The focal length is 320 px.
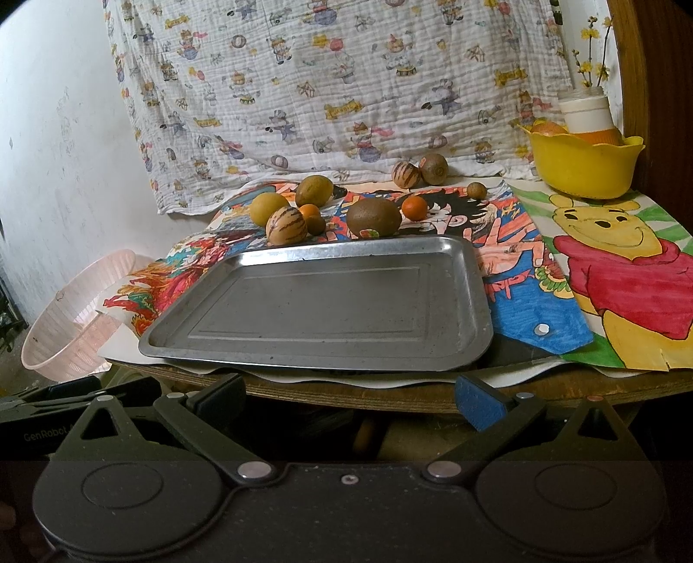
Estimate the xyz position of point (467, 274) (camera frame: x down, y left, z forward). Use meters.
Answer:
(-0.020, -0.097, 0.256)

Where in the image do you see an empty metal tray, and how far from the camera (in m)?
[328, 303], 0.291 m

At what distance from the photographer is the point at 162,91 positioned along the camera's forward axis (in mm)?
558

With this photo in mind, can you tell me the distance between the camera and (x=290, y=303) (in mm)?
303

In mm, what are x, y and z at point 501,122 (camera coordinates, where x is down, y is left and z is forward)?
(-313, -269, 469)

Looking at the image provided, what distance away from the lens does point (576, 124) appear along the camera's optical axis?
32.0 cm

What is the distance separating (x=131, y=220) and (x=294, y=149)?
0.65 metres

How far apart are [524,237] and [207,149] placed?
26.59 inches

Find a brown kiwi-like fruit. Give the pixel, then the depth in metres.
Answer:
[373,218], 0.353 metres

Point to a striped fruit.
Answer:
(286,225)

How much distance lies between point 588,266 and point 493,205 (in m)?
0.19

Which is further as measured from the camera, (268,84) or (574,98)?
(268,84)

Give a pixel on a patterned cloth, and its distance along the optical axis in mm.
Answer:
[337, 87], 495 mm

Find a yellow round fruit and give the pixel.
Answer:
[268,209]

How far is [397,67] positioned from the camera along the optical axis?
0.45m

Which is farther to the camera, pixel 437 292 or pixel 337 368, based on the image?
pixel 437 292

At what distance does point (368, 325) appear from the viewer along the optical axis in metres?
0.26

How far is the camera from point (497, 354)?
18.6 cm

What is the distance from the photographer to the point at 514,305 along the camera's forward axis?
218mm

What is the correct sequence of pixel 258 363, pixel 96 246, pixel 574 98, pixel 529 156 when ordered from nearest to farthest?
pixel 258 363 → pixel 574 98 → pixel 529 156 → pixel 96 246

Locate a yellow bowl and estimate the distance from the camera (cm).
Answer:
(584, 163), 32.7 cm

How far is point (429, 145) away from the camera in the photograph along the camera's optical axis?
20.79 inches

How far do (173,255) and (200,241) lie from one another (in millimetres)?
51
